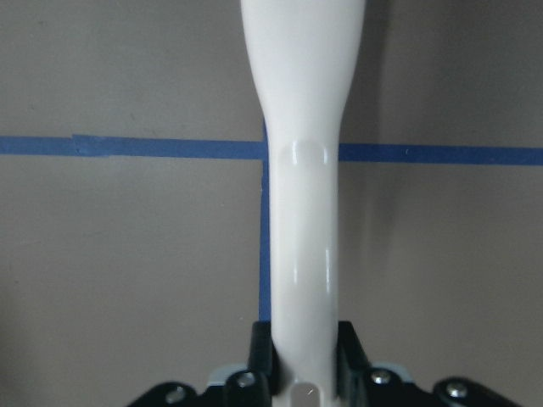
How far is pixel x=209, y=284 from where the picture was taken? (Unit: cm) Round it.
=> 24
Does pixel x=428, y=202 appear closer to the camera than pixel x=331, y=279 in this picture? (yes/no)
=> No
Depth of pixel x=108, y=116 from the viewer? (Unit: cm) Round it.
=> 19
